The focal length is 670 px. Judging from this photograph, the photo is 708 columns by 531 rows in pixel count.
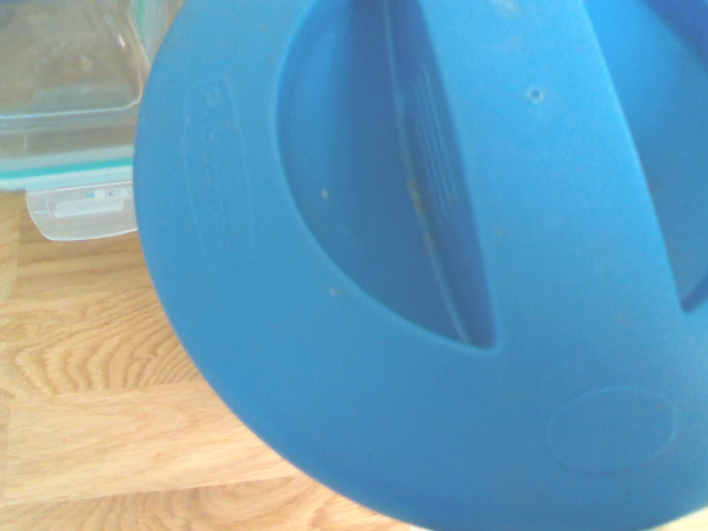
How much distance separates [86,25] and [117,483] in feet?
0.72

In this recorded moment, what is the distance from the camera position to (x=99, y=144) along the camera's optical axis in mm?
304

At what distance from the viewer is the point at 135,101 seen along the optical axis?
1.027ft

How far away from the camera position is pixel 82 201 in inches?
11.94

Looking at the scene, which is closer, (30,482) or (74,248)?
(30,482)

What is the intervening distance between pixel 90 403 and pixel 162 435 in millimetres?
39

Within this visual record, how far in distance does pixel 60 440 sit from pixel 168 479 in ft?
0.18

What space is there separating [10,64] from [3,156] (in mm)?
50

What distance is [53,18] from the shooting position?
0.33m

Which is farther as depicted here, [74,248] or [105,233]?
[74,248]

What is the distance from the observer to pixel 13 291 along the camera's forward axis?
0.35 m

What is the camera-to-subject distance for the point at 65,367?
0.34m

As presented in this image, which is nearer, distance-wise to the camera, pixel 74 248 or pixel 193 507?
pixel 193 507

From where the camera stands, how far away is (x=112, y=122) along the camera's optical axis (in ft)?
1.01

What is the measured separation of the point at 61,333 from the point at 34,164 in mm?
92

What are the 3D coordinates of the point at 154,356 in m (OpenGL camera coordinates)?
(-0.102, -0.049, -0.342)

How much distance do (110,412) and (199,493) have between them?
2.37 inches

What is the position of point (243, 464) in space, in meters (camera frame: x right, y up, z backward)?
(-0.054, -0.099, -0.327)

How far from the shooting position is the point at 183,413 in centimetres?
33.4

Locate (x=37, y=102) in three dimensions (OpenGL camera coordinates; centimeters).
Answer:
(-14.7, 7.3, -31.2)

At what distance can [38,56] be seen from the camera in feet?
1.05
